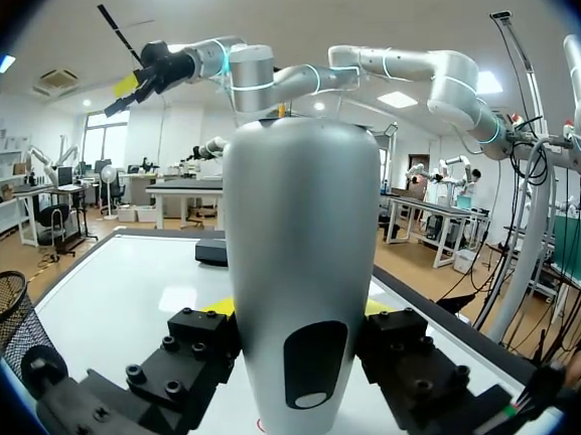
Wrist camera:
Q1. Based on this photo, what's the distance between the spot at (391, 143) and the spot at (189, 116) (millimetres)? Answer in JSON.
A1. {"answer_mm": 4917}

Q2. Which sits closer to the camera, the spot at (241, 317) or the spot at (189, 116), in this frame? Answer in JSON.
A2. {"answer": "spot at (241, 317)"}

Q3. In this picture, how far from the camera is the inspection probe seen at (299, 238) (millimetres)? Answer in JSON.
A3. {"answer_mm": 63}

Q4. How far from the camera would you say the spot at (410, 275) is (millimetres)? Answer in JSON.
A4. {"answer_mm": 2042}

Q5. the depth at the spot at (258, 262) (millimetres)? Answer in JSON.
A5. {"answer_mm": 67}

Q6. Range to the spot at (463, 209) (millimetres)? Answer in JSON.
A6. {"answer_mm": 2925}

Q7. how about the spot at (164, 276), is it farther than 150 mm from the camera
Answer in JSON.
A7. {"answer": true}

